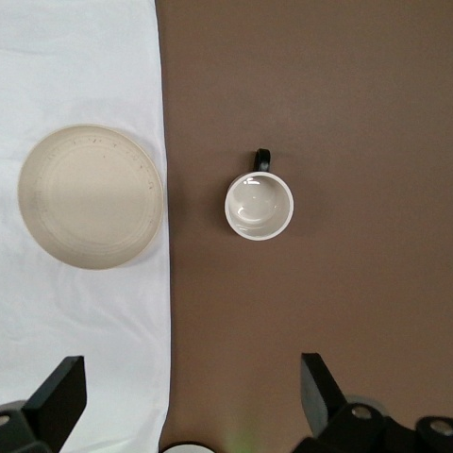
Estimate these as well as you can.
how wide would u say the empty gray plate is
Answer in inches. Roughly is fine.
9 inches
Where along the depth axis is the empty gray plate, counting from the camera? Answer in inches. Roughly is fine.
23 inches
dist the white mug at pixel x=260, y=207 to the empty gray plate at pixel x=91, y=197? Answer in inches. Roughly is fine.
11 inches
